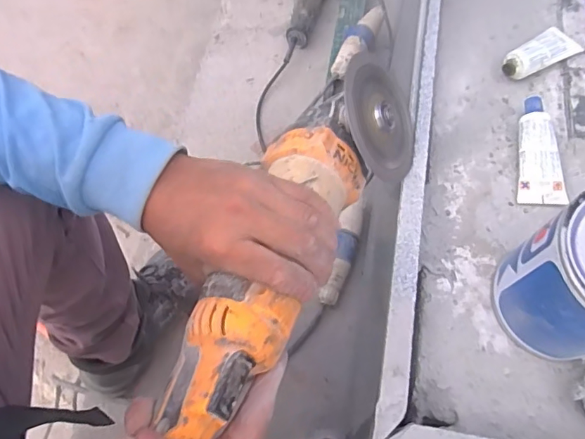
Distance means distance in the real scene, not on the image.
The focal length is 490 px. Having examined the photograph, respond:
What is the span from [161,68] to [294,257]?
5.834ft

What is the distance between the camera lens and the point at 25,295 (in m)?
0.431

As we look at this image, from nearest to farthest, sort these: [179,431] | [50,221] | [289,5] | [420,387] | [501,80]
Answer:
1. [179,431]
2. [420,387]
3. [50,221]
4. [501,80]
5. [289,5]

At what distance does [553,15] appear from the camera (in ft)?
1.828

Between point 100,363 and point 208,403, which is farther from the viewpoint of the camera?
point 100,363

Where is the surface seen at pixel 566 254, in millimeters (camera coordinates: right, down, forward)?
(173, 22, 296)

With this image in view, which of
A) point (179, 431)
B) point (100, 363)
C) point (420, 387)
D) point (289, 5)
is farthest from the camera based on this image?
point (289, 5)

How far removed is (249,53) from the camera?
107.2cm

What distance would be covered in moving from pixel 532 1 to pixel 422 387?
476 mm

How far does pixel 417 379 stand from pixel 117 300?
0.385 metres

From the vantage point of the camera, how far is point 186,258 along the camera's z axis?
32.3 cm

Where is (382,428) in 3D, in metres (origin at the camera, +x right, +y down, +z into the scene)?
(0.062, 0.145, 0.332)

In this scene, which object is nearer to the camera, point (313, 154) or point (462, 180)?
point (313, 154)

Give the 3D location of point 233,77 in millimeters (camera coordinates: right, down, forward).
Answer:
(-124, -301, 1046)

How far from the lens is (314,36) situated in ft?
3.531

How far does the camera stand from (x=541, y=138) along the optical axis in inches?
17.86

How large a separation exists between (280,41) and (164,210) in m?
0.896

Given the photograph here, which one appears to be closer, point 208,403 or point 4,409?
point 208,403

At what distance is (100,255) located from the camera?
1.761 ft

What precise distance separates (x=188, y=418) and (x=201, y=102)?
0.838 meters

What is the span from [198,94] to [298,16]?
0.271 m

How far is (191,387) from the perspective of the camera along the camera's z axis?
277 millimetres

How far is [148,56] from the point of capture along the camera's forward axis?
6.315ft
